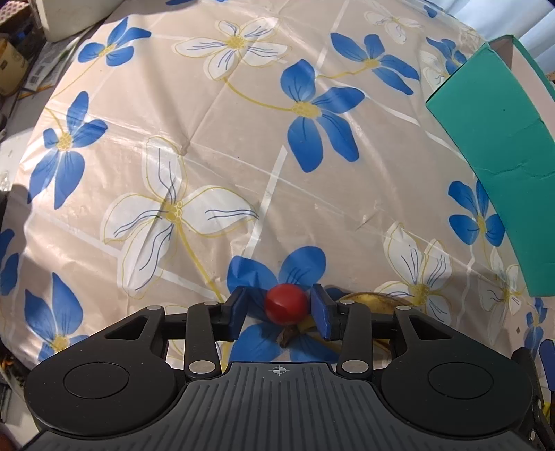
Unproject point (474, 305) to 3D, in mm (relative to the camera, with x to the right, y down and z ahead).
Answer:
(188, 72, 189)

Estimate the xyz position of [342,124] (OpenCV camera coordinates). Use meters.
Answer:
(0.054, -0.087, 0.200)

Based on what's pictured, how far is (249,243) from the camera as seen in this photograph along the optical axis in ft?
0.571

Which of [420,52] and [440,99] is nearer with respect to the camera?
[440,99]

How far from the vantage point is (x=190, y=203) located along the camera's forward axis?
0.173 metres

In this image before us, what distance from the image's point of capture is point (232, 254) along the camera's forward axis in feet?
0.562

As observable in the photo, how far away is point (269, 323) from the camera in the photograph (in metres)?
0.165

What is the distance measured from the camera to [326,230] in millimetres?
182

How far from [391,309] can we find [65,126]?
1.032 ft

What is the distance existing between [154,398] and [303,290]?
0.402 feet

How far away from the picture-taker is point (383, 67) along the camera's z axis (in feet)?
0.732

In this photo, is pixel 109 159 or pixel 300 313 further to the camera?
pixel 109 159

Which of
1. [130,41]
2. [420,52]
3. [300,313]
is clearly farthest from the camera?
[420,52]

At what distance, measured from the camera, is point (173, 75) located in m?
0.190

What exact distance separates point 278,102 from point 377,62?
13.4 cm

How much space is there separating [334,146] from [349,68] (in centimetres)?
10.0

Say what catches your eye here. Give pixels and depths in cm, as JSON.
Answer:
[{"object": "small red tomato", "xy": [285, 303], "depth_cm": 14.9}, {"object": "banana", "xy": [381, 304], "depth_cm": 15.2}]

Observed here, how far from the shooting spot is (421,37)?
0.826 ft
